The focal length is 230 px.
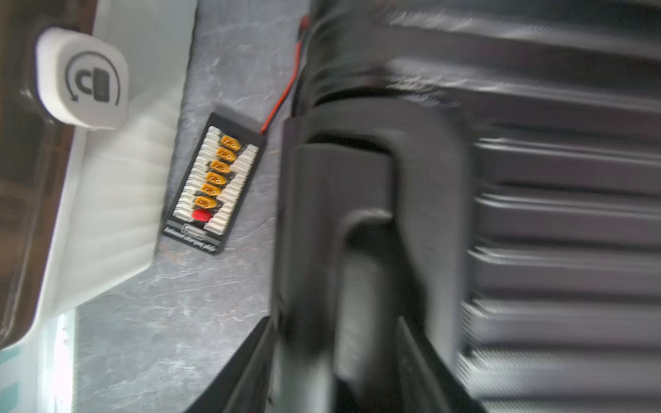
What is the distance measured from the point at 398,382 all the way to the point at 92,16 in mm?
246

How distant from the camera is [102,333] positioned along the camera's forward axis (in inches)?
10.71

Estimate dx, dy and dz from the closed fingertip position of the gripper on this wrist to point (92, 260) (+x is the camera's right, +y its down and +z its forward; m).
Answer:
(-0.181, -0.009, 0.078)

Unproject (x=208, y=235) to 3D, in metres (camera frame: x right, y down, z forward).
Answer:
(-0.143, 0.036, 0.266)

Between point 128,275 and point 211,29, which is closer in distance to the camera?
point 128,275

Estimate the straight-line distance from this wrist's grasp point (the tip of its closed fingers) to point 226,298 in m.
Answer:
0.239

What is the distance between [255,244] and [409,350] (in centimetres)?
24.3

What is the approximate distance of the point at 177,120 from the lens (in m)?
0.252

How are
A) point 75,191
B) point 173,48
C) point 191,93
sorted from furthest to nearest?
point 191,93, point 173,48, point 75,191

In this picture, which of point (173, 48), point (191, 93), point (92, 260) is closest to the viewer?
point (92, 260)

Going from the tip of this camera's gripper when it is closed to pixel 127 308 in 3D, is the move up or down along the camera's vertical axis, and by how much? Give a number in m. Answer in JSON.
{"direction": "down", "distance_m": 0.069}

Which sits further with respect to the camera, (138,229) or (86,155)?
(138,229)

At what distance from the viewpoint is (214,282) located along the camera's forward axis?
284 mm

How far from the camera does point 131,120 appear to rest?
18.4 centimetres

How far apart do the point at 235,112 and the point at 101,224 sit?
0.171 metres

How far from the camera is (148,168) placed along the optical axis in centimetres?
21.5

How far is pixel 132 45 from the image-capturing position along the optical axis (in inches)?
6.76

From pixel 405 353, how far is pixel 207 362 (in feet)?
0.999

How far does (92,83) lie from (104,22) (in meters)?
0.046

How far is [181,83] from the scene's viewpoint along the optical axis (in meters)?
0.249

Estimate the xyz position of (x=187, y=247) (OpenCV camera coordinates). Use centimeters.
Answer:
(-17.5, 5.2, 28.0)

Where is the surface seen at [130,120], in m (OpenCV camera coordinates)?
(-0.160, -0.060, 0.183)

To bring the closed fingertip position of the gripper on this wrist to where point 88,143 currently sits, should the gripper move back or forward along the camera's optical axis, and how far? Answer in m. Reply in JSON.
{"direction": "forward", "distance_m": 0.054}

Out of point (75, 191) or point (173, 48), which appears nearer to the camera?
point (75, 191)

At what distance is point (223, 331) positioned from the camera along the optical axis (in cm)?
28.5

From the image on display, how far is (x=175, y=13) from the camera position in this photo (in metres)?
0.217

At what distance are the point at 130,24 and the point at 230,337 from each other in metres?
0.303
